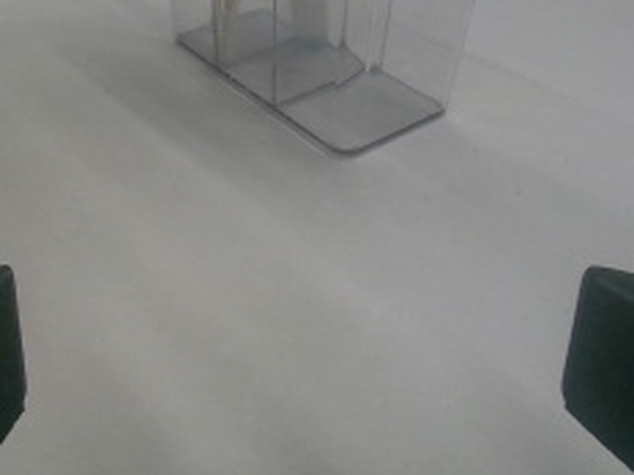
Question: By what amount is the surface at <564, 80> deeper than the surface at <6, 181>?
Options: 30mm | 49mm | 80mm
Answer: 80mm

Question: How far from the camera would you say the surface at <392, 143> is?
Options: 634mm | 385mm | 1044mm | 234mm
Answer: 234mm

Question: How far away does the surface at <479, 337> sit from the point where this was shot?
Options: 168mm | 116mm | 358mm | 245mm
Answer: 168mm

Question: Let me know the depth of the surface at <64, 331>.
Options: 331mm | 155mm
Answer: 155mm

